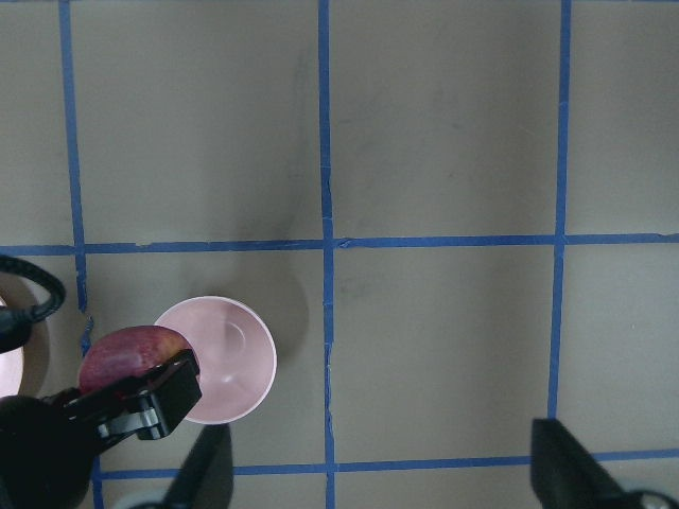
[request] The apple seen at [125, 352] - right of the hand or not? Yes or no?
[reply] no
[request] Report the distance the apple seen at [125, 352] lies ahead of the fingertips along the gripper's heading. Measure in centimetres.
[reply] 14.4
